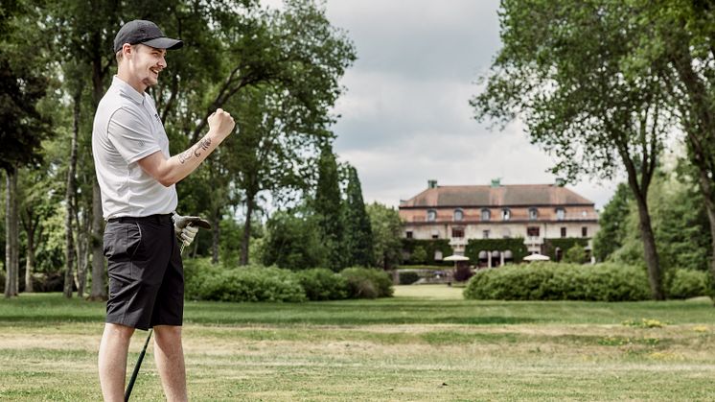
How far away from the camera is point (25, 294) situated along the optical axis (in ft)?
171

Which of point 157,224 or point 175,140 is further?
point 175,140

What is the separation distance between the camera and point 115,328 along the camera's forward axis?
4613 millimetres

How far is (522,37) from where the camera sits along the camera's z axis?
3450cm

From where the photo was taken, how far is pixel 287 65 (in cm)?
3591

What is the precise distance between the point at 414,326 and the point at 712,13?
30.4 feet

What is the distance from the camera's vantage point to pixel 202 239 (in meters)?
61.8

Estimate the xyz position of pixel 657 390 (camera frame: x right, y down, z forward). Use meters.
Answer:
(2.80, 1.77, 8.69)

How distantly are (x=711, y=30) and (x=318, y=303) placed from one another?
2000 cm

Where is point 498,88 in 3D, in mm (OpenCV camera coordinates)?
(5850, -4640, 38531)

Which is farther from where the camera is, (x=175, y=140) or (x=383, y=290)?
(x=383, y=290)

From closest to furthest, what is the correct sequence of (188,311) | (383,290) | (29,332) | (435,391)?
(435,391)
(29,332)
(188,311)
(383,290)

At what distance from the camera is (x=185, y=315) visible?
2350 cm

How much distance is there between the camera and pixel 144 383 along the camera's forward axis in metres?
8.66

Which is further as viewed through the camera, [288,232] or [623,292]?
[288,232]

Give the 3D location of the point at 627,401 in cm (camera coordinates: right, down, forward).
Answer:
(223, 165, 768)

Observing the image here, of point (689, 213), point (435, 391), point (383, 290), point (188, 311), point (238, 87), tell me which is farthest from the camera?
point (689, 213)

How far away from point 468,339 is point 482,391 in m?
9.15

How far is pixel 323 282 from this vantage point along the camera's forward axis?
138ft

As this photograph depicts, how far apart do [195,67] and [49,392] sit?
2617 cm

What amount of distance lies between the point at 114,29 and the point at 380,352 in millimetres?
18131

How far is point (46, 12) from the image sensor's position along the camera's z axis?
31078 millimetres

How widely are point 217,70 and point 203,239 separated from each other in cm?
3003
